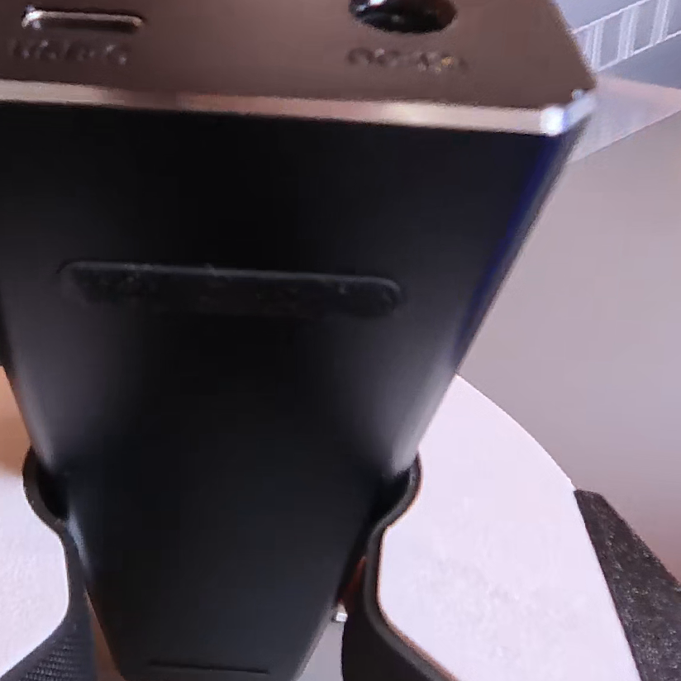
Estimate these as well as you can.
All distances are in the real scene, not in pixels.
The spot at 541,421 lies at a distance from the spot at 673,30 of about 0.263 m.
The depth at the spot at 673,30 is 0.415 m.
Measured from the camera, the spot at 70,278 is 0.055 m away.
Seen from the camera, the spot at 541,421 lies at a depth of 0.271 m.
The distance between the camera and the spot at 93,455 comes out to 0.076 m.
The range from the camera to the spot at 522,185 is 0.053 m.
The distance between the camera and the spot at 557,661 comes out to 0.071 m.
